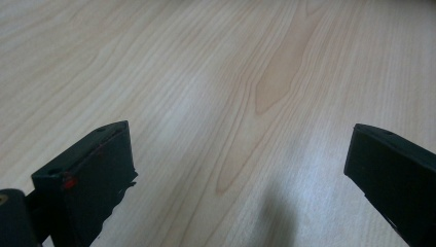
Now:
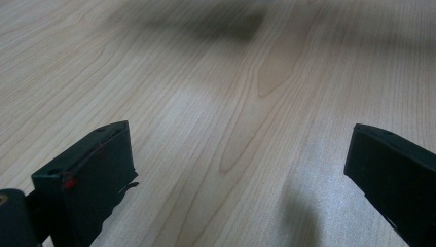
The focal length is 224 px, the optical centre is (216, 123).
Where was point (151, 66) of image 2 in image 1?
[148, 75]
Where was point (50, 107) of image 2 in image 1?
[41, 116]
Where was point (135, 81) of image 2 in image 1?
[130, 91]
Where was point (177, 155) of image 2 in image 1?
[174, 173]
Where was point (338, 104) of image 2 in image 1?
[332, 124]
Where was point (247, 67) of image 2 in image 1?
[245, 81]
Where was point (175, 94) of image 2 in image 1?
[172, 107]
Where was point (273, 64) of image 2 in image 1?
[270, 79]
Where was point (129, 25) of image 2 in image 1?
[124, 27]
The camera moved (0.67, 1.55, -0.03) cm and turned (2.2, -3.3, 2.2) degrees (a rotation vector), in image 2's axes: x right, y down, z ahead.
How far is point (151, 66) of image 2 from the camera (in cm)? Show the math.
Match in image 1: (148, 75)
Lens distortion: small
With the camera's turn undone = (148, 75) rotated by (-2.2, 3.3, -2.2) degrees = (161, 87)
Disparity in y = 87 - 66 = 21 px
Pixels from centre = 87 - 123 = -36 px
Depth = (focal length · move down - pixels from centre · move ahead) / disparity = (224 · 1.55 - (-36) · (-0.03)) / 21 = (347.2 - 1.08) / 21 = 346.12 / 21 = 16.5 cm
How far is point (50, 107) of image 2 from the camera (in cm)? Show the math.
Match in image 1: (41, 116)
Lens distortion: small
With the camera's turn undone = (41, 116) rotated by (-2.2, 3.3, -2.2) degrees = (61, 131)
Disparity in y = 131 - 107 = 24 px
Pixels from centre = 131 - 123 = 8 px
Depth = (focal length · move down - pixels from centre · move ahead) / disparity = (224 · 1.55 - 8 · (-0.03)) / 24 = (347.2 - (-0.24)) / 24 = 347.44 / 24 = 14.5 cm
